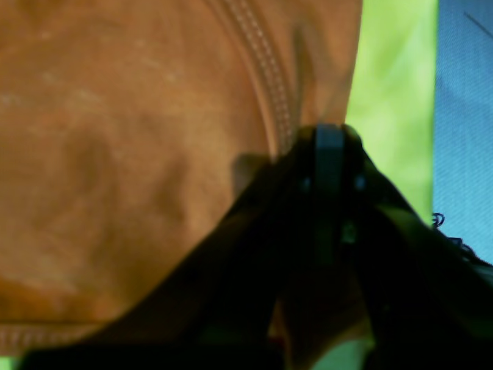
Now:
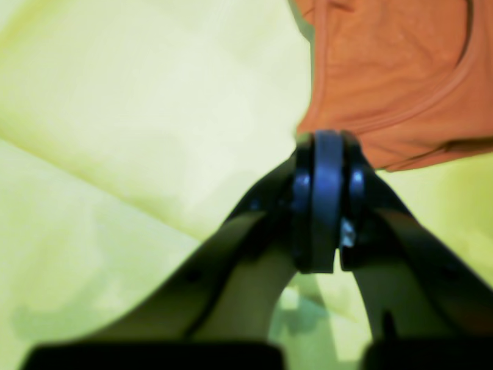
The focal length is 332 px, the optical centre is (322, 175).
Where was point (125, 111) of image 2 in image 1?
out of view
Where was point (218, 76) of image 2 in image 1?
out of view
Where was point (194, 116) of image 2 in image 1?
out of view
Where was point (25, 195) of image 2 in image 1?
out of view
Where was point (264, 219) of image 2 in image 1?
on the gripper
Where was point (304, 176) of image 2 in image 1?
moved
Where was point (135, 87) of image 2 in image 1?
out of view
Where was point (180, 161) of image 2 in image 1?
out of view
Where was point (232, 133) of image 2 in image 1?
out of view
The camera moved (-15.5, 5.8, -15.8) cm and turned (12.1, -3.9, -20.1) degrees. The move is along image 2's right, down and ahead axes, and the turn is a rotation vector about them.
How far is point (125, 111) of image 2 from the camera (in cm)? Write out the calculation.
In image 1: out of view, so can't triangulate
Estimated depth ~ 20.4 cm
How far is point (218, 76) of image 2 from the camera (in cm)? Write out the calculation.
In image 1: out of view, so can't triangulate
Estimated depth ~ 22.5 cm
